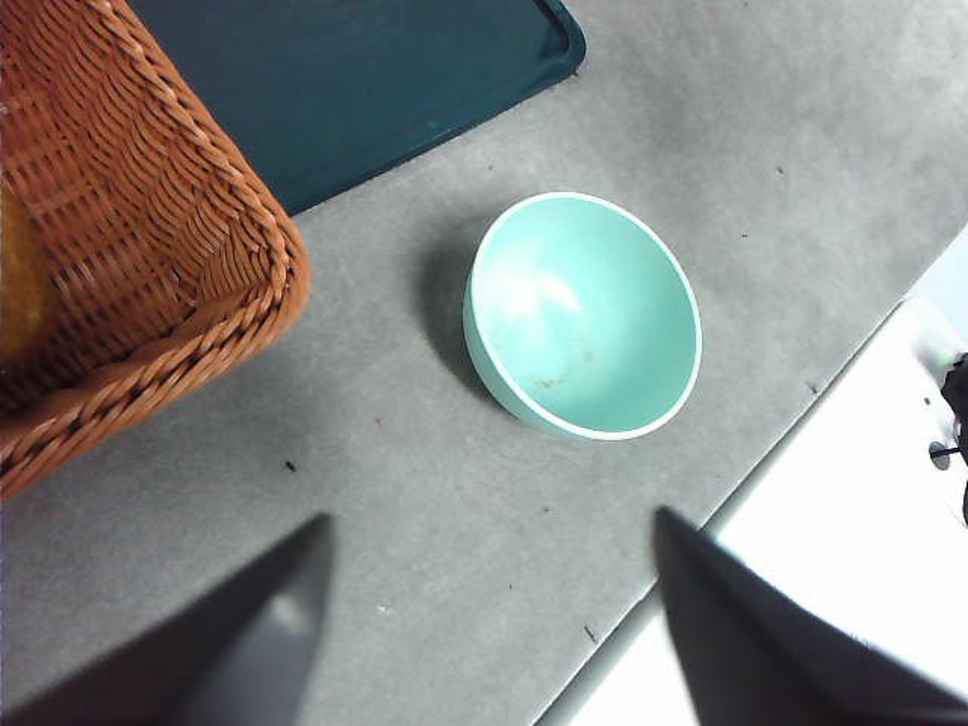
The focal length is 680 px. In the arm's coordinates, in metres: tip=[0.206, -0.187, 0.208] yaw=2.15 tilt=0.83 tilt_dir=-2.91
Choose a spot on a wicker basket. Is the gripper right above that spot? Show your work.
Wicker basket: pixel (179, 263)
Where the gripper would land: (340, 608)
Gap right in the image ≈ -0.080 m
Gap up in the image ≈ 0.133 m
Image right, in the arm's axes = (cos(yaw), sin(yaw)) = (cos(2.15), sin(2.15)) = (-0.547, 0.837)
Image up, in the arm's axes = (-sin(yaw), cos(yaw)) = (-0.837, -0.547)
Move = gap right · image right + gap up · image up = -0.080 · (-0.547, 0.837) + 0.133 · (-0.837, -0.547) = (-0.068, -0.140) m
Goal = tip + move = (0.206, -0.187) + (-0.068, -0.140) = (0.138, -0.327) m
Distance to move = √((-0.068)² + (-0.140)²) = 0.156 m
Lined up (within 0.02 m)? 0.156 ≥ 0.02, so no
